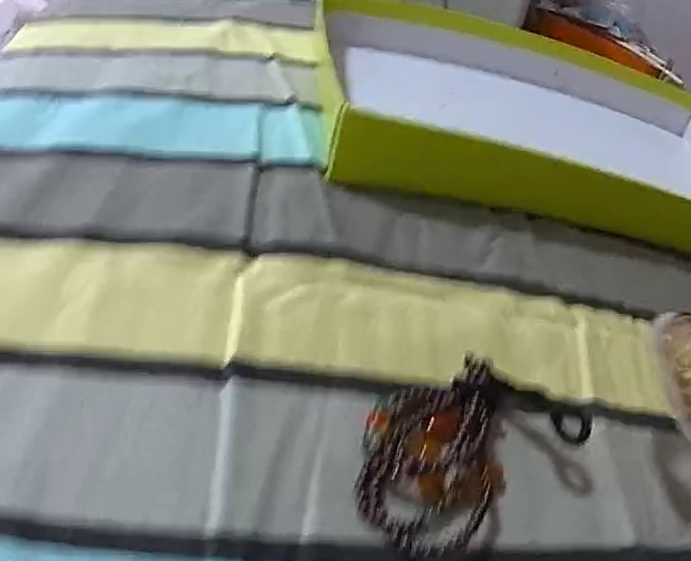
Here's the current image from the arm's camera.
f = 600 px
camera range to the point at (234, 229) (inches) = 8
camera range to the point at (348, 171) (inches) = 9
camera range to the point at (337, 40) (inches) = 13
camera range to the point at (613, 478) (inches) = 7
